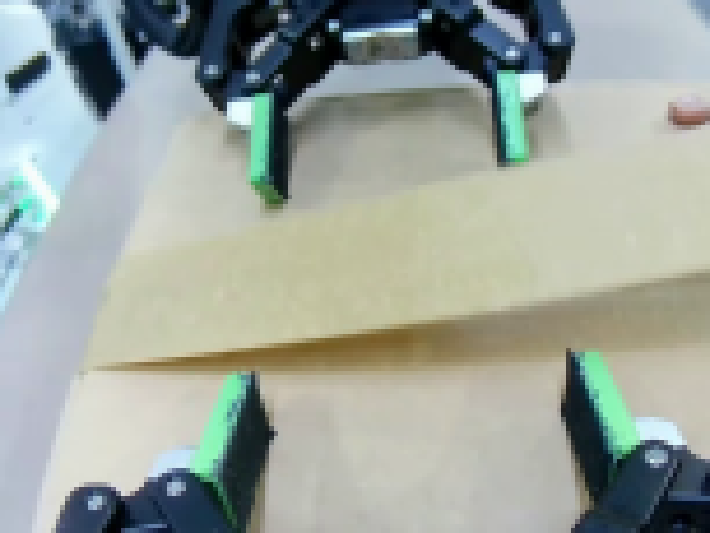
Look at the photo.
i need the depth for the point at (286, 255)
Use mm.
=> 187 millimeters
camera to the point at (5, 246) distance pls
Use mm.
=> 575 millimeters
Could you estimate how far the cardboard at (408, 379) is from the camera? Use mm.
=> 153 millimeters
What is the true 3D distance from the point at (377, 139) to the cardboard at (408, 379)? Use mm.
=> 115 millimeters
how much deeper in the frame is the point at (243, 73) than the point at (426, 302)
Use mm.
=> 50 millimeters
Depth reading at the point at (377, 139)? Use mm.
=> 231 millimeters
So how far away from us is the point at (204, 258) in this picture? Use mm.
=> 197 millimeters
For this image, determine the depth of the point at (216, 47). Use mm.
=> 212 millimeters
